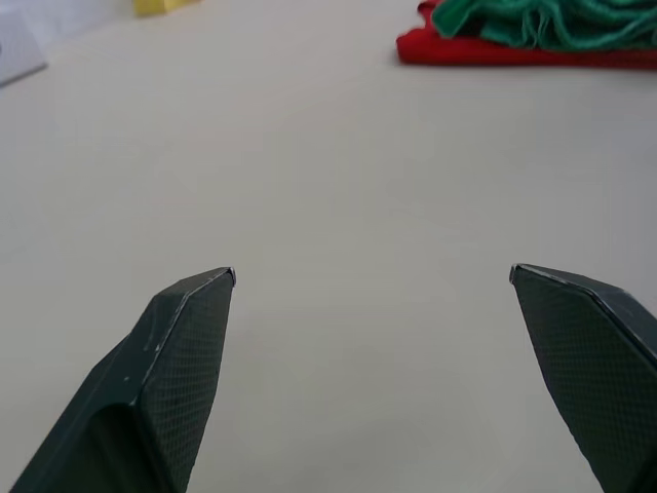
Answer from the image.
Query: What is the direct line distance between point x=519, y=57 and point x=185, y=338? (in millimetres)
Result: About 405 mm.
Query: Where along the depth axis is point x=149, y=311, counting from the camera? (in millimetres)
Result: About 69 mm.
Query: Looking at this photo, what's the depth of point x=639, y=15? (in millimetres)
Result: About 317 mm.
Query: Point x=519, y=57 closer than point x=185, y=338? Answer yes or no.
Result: No.
